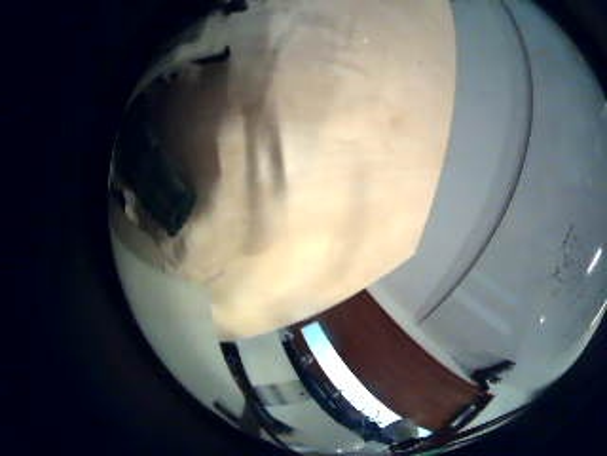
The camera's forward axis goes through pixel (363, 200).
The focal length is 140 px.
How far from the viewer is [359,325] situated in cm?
108.2

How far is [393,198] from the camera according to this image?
166mm

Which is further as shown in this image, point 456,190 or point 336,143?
point 456,190

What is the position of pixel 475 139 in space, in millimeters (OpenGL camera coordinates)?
(478, 264, -485)

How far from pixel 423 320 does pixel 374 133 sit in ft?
4.725

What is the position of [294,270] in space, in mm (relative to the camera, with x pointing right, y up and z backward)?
(-67, -67, -120)

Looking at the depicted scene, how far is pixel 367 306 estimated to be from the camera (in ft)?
4.176

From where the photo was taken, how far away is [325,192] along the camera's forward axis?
108 mm

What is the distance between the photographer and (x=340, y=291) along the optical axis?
7.34 inches

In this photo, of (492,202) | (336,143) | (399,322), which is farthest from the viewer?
(399,322)

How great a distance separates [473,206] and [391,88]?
68.0cm

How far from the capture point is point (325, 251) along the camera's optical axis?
13.4 centimetres

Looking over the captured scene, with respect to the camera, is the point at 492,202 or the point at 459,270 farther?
the point at 459,270

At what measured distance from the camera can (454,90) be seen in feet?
0.511

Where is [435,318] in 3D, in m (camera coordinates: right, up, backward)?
(0.555, -0.918, -0.834)

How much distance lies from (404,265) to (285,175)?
1131 mm

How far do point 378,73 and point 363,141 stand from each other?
0.191 feet

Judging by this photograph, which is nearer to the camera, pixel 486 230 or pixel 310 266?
pixel 310 266

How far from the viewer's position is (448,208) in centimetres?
67.2

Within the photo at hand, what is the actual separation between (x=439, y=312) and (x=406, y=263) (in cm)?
47.0

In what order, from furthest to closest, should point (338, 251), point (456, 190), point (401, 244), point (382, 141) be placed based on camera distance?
point (456, 190) → point (401, 244) → point (338, 251) → point (382, 141)

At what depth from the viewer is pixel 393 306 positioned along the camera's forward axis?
1.170 meters

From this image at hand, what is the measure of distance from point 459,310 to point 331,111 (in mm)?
1160
